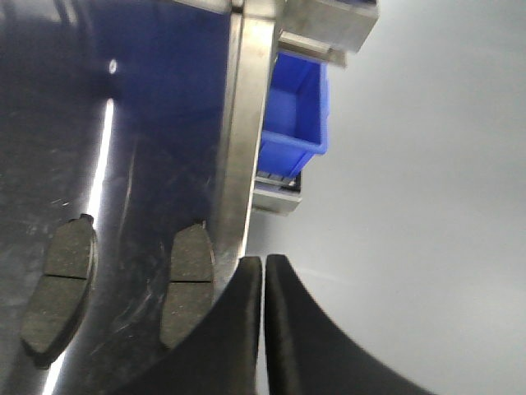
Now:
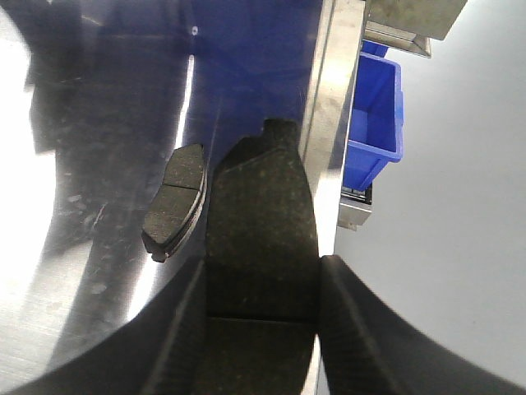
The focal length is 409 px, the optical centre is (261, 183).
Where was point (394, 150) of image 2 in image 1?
[319, 142]
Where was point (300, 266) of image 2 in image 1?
moved
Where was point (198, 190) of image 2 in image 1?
[84, 279]
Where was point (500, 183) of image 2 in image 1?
[421, 160]
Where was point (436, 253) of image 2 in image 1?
[361, 234]
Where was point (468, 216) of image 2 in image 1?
[390, 194]
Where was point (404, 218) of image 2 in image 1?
[332, 200]
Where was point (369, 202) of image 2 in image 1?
[299, 190]
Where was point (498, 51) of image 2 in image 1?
[423, 23]
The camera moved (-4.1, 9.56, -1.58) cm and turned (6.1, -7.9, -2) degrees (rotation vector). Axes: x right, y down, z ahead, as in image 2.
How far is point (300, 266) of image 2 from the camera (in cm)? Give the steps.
Match in image 1: it moved, so can't triangulate
Depth by eye ≈ 11.4 cm
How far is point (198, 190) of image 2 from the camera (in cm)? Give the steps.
Match in image 1: (84, 279)
Lens distortion: small
Without the rotation = (84, 279) rotated by (-6.1, 7.9, 2) degrees = (140, 315)
Disparity in y = 315 - 190 = 125 px
Pixels from centre = 315 - 183 = 132 px
Depth = (focal length * move down - pixels from centre * move ahead) / disparity = (409 * 9.56 - 132 * (-1.58)) / 125 = (3910.04 - (-208.56)) / 125 = 4118.6 / 125 = 32.9 cm
